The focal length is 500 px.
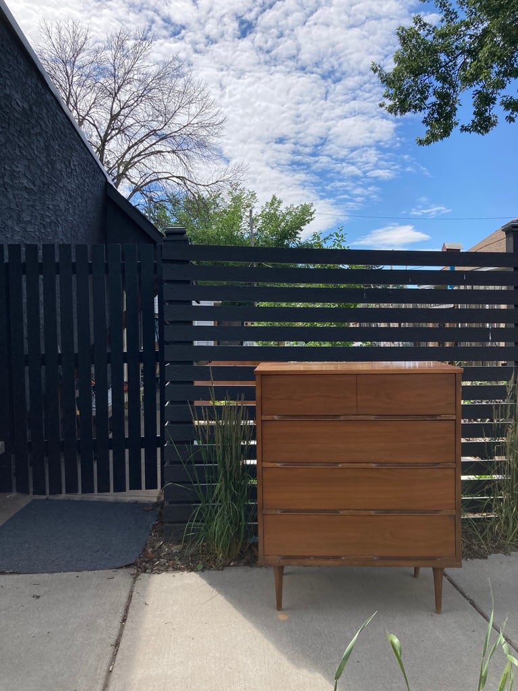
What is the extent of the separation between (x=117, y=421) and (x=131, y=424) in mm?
118

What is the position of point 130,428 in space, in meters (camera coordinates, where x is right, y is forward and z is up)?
(-0.93, 3.63, -0.60)

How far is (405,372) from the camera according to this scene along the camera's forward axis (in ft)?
8.14

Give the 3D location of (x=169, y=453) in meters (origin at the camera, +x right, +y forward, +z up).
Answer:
(-0.57, 3.20, -0.69)

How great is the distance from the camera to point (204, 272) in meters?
3.20

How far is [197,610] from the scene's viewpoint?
2.49 metres

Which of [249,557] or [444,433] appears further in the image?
[249,557]

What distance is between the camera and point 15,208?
4.70m

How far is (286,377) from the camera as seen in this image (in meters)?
2.52

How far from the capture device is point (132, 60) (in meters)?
20.5

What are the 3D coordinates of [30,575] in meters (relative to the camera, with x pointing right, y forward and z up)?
(-1.29, 2.82, -1.29)

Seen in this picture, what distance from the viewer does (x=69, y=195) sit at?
608cm

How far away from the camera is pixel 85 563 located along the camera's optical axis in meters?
2.95

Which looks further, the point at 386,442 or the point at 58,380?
the point at 58,380

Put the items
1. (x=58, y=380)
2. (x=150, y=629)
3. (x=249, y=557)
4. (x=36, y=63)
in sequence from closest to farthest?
(x=150, y=629) → (x=249, y=557) → (x=58, y=380) → (x=36, y=63)

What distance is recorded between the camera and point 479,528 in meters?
3.28

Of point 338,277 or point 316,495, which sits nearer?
point 316,495

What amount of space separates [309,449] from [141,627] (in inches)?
45.2

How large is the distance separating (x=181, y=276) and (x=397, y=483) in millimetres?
1765

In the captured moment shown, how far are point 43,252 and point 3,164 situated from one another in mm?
1471

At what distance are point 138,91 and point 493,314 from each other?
21.4 m

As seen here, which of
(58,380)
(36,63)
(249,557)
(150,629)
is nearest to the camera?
(150,629)

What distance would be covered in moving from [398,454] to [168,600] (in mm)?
1400
